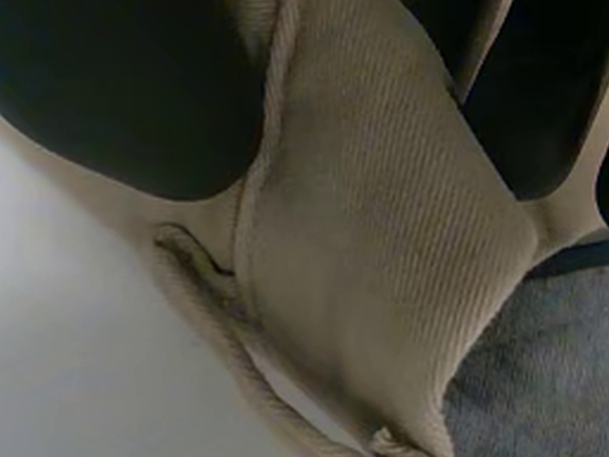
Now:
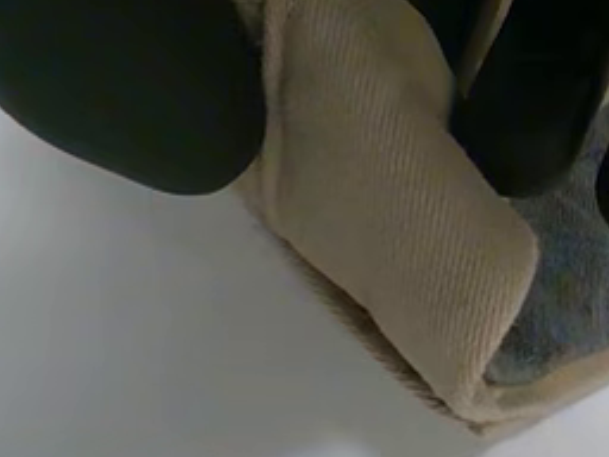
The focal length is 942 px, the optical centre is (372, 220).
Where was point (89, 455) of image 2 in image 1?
out of view
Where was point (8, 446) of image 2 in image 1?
out of view
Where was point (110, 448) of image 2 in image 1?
out of view
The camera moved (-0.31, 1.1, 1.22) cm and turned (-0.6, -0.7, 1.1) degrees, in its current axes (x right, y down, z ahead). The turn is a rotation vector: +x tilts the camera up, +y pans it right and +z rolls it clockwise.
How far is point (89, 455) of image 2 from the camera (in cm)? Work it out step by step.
Match in image 1: out of view, so can't triangulate
Estimated depth ≈ 11.1 cm
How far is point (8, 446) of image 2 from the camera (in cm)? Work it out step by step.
Match in image 1: out of view, so can't triangulate
Estimated depth ≈ 10.8 cm
